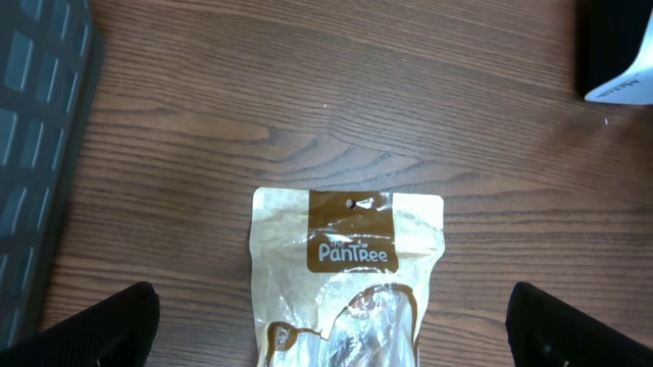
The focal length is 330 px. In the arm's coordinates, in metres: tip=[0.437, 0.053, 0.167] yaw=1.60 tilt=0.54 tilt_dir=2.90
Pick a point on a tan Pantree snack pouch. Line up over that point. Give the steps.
Tan Pantree snack pouch: pixel (348, 246)
Spot straight below the gripper: (293, 242)
Gap right in the picture ≈ 0.042 m
Gap up in the picture ≈ -0.002 m
Picture right, in the arm's axes = (cos(yaw), sin(yaw)) = (cos(1.60), sin(1.60)) = (-0.029, 1.000)
Picture up, in the arm's axes = (-sin(yaw), cos(yaw)) = (-1.000, -0.029)
Move = gap right × picture right + gap up × picture up = 0.042 × (-0.029, 1.000) + (-0.002) × (-1.000, -0.029) = (0.001, 0.042) m
New position = tip + move = (0.437, 0.053) + (0.001, 0.042) = (0.438, 0.095) m
Distance to move = √(0.001² + 0.042²) = 0.042 m
Already lined up (within 0.02 m)? 0.042 ≥ 0.02, so no
